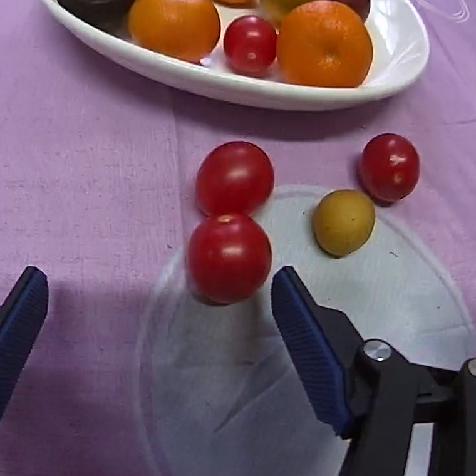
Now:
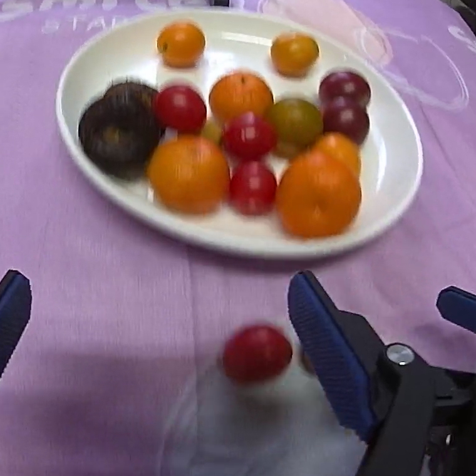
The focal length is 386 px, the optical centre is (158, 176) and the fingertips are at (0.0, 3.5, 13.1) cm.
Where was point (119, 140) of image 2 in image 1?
out of view
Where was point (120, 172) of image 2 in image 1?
[98, 23]
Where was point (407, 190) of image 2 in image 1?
[416, 67]
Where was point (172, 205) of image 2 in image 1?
[156, 47]
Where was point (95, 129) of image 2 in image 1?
out of view
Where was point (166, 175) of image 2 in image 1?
[149, 17]
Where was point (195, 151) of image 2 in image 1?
out of view
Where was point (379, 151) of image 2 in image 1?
[382, 27]
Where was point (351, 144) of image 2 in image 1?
[353, 10]
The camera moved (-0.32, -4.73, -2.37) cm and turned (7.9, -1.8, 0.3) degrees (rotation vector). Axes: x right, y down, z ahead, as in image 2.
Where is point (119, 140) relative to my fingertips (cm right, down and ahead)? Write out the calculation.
Same point in image 1: out of view, so can't triangulate
Depth by eye: about 20.0 cm
Right of the camera = (x - centre x) * depth / focal length = (119 - 158) * 20.0 / 386 = -2.0 cm
Down from the camera = (y - centre y) * depth / focal length = (140 - 176) * 20.0 / 386 = -1.9 cm
Offset = (right, down, depth) - fingertips = (-2.0, -1.9, 20.0) - (0.0, 3.5, 13.1) = (-2.0, -5.4, 6.9) cm
Between the fingers? no
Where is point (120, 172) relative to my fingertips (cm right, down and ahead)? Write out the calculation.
Same point in image 1: (98, 23)
Lens distortion: too large to triangulate
Depth by eye: about 20.6 cm
Right of the camera = (x - centre x) * depth / focal length = (120 - 158) * 20.6 / 386 = -2.0 cm
Down from the camera = (y - centre y) * depth / focal length = (172 - 176) * 20.6 / 386 = -0.2 cm
Offset = (right, down, depth) - fingertips = (-2.0, -0.2, 20.6) - (0.0, 3.5, 13.1) = (-2.0, -3.7, 7.5) cm
Between the fingers? no
